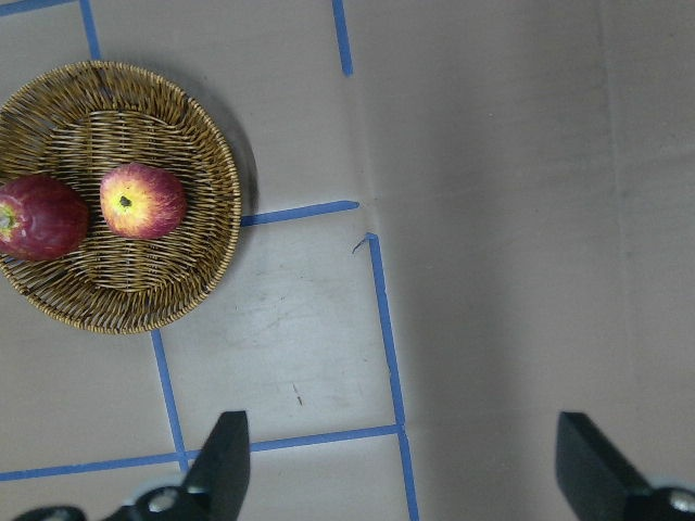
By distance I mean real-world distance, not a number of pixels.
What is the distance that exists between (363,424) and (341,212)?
22.3 cm

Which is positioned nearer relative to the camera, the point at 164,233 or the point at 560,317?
the point at 164,233

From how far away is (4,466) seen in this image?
554 mm

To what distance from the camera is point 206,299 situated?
0.51 meters

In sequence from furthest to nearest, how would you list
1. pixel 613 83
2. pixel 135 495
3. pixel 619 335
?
1. pixel 135 495
2. pixel 619 335
3. pixel 613 83

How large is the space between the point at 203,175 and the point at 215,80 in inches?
3.51

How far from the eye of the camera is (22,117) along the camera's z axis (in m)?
0.47

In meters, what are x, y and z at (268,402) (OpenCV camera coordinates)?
(-0.092, 0.148, 0.529)

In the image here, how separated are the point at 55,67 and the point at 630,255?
57.9 cm

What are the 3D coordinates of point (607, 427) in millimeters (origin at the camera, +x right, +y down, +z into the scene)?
(257, 172, 520)

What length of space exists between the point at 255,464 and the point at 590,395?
13.98 inches

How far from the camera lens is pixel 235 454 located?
4.96 inches

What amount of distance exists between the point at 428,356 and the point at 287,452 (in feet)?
0.60

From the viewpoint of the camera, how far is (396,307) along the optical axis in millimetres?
507

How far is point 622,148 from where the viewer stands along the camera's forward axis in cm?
47.3

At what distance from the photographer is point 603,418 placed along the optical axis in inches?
20.42

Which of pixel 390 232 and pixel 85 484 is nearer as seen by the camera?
pixel 390 232

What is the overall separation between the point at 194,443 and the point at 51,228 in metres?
0.26

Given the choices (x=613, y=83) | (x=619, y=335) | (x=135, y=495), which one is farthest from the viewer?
(x=135, y=495)

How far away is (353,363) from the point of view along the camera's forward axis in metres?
0.52

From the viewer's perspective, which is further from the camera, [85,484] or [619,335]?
[85,484]

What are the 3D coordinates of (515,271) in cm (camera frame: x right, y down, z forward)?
(15.5, 1.1, 49.7)

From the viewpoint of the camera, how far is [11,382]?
537 millimetres
